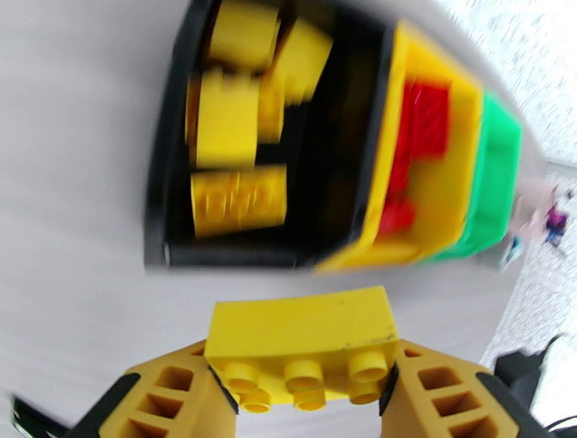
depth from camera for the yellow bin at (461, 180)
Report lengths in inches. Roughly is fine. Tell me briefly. Measured from the camera, the yellow bin at (461, 180) is 9 in away.
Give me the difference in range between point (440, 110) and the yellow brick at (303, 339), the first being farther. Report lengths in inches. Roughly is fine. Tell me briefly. How much farther point (440, 110) is than the yellow brick at (303, 339) from the camera: 6 in.
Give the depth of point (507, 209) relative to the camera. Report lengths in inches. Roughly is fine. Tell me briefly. Measured from the camera, point (507, 209) is 11 in away.
